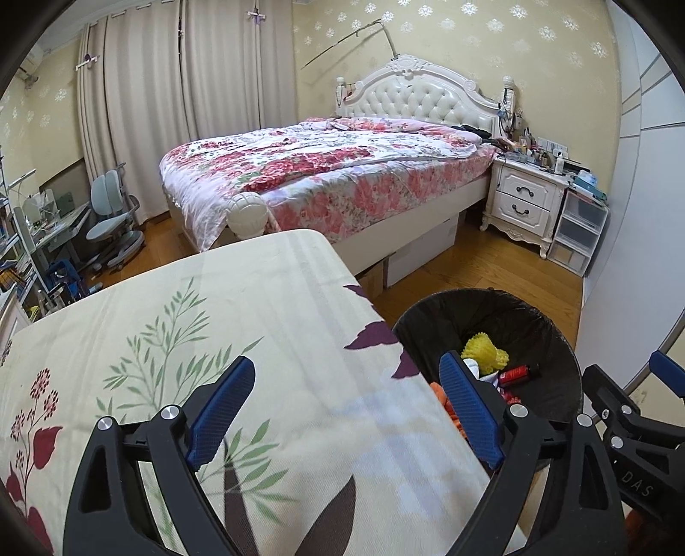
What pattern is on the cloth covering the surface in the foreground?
It has green leafy sprigs and dark red leaves and berries on a cream background.
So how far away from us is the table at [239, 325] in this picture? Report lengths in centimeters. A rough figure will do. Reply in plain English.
It's about 23 centimetres away.
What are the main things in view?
Bed, curtains, nightstand, desk chair, trash bin, covered surface, clear drawers, gripper
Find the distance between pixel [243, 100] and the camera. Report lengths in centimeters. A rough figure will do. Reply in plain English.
I'd estimate 218 centimetres.
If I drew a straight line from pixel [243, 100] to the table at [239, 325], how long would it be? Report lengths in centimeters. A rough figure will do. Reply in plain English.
About 303 centimetres apart.
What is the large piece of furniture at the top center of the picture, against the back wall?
It is a bed with a white tufted headboard.
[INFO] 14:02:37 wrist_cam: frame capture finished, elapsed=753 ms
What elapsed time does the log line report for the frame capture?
The log line reports an elapsed time of 753 ms.
